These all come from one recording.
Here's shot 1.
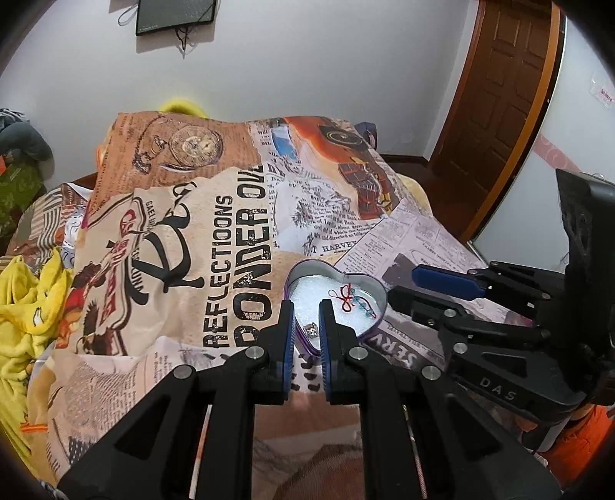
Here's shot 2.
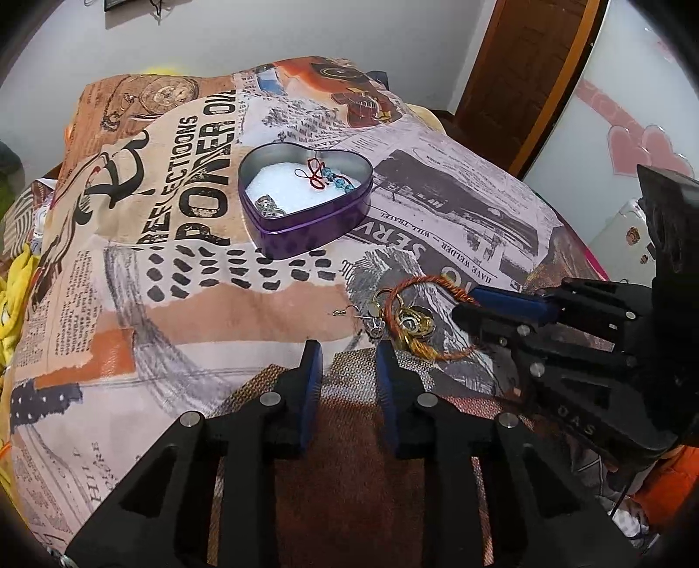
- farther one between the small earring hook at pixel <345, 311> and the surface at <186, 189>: the surface at <186, 189>
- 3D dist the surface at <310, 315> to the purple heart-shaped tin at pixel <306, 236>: 5.0 centimeters
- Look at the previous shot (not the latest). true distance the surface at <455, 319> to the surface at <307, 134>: 62.9 centimeters
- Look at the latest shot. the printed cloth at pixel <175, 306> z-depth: 11.4 centimeters
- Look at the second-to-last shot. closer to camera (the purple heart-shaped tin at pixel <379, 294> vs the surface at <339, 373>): the surface at <339, 373>
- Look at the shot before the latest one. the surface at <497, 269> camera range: 13.4 centimeters
